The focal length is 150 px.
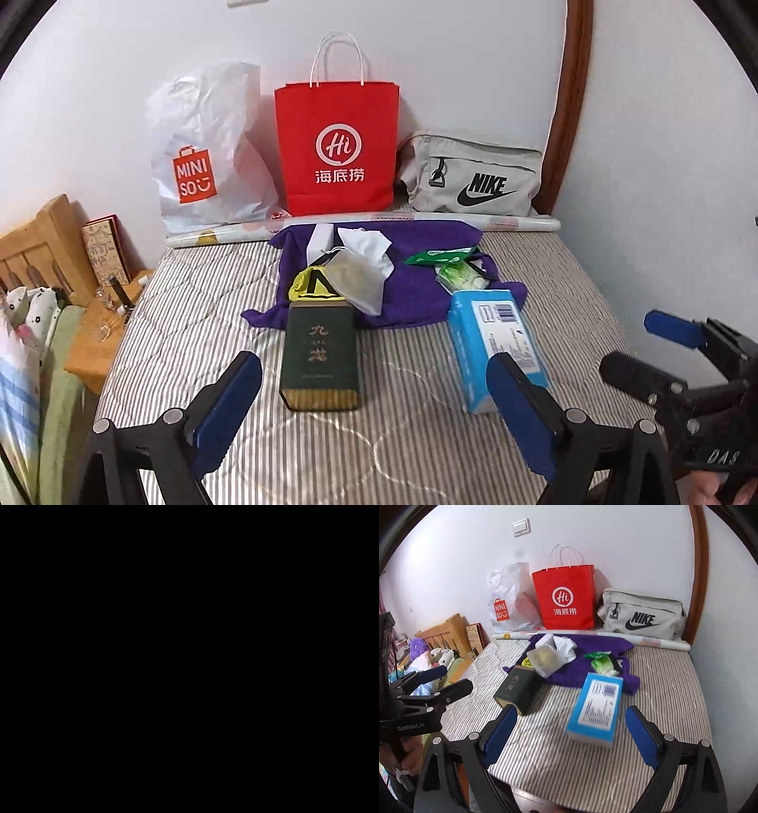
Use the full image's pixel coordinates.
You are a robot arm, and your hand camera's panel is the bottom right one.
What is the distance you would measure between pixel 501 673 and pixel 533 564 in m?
0.514

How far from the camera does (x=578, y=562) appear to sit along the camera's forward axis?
1.680 feet

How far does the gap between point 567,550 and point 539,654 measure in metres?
0.472

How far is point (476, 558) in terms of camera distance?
1.721ft

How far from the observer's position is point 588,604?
52.8 cm

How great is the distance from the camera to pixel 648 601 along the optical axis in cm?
45.2

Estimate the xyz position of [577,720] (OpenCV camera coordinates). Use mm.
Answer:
(12, 105, 267)

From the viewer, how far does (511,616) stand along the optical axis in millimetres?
558

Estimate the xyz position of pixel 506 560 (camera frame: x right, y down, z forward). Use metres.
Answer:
(-0.327, -0.532, 0.537)

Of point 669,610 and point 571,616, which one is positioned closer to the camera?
point 669,610

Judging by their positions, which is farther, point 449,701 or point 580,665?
point 580,665

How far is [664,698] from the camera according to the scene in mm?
335

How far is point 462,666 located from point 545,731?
91.0 centimetres

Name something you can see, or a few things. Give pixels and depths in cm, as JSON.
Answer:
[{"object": "blue tissue pack", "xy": [597, 706], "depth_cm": 28.3}, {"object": "purple towel", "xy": [592, 647], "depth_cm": 51.4}]

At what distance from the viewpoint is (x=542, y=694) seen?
397 mm

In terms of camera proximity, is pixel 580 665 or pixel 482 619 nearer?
pixel 580 665

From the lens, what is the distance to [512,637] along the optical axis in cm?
62.0

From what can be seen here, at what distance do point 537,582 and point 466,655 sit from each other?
0.871m
